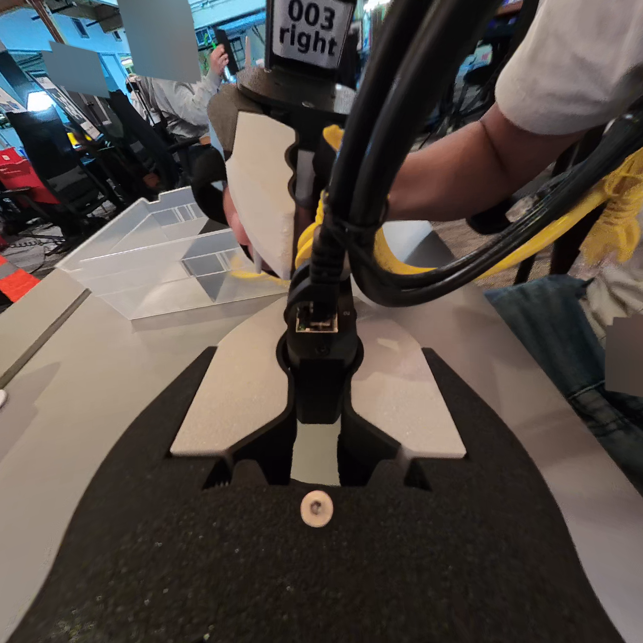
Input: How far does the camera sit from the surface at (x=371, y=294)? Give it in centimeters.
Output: 8.5
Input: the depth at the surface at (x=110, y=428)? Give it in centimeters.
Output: 25.7
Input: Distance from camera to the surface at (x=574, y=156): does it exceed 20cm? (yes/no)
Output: Yes
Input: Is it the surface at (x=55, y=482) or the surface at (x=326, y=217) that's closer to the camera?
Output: surface at (x=326, y=217)
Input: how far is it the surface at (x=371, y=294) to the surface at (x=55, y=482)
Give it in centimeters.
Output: 31.7
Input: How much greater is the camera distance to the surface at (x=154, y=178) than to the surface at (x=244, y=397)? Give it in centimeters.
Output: 338.1
